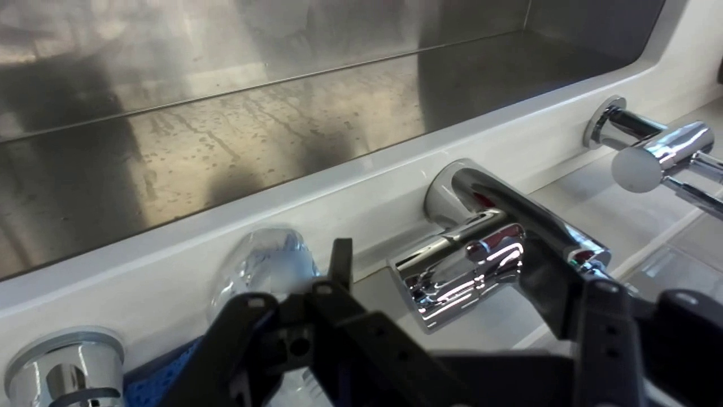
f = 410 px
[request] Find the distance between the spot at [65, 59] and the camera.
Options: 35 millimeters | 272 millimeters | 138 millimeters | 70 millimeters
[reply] 272 millimeters
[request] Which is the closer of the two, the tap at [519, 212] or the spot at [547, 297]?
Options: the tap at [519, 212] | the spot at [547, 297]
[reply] the spot at [547, 297]
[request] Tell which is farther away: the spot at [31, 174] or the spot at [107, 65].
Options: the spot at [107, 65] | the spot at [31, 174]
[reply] the spot at [107, 65]
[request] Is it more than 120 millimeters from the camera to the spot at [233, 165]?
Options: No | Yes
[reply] Yes
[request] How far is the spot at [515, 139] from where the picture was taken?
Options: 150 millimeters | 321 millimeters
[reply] 321 millimeters
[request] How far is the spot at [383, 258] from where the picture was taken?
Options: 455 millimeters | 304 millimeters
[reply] 304 millimeters
